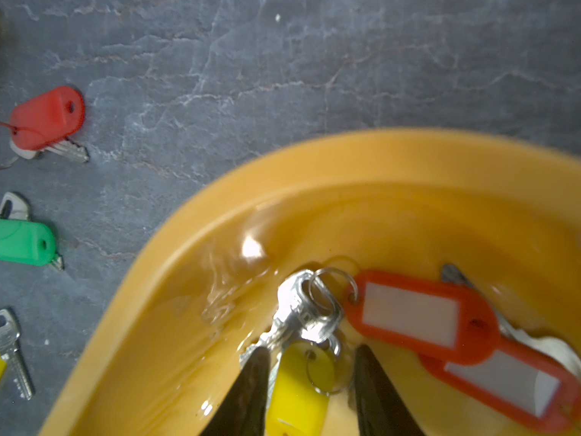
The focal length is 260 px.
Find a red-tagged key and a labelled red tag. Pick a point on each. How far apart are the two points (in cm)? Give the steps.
Red-tagged key: pixel (434, 319), depth ≈ 8.3 cm
Labelled red tag: pixel (51, 116), depth ≈ 12.8 cm
Difference in the image plane ≈ 18.7 cm
Depth difference = 12.8 − 8.3 = 4.5 cm
Straight-line distance = √(difference in the image plane² + depth difference²) = √(18.7² + 4.5²) = 19.2 cm
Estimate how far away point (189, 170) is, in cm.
11.4
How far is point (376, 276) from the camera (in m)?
0.091
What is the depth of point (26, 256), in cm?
13.9
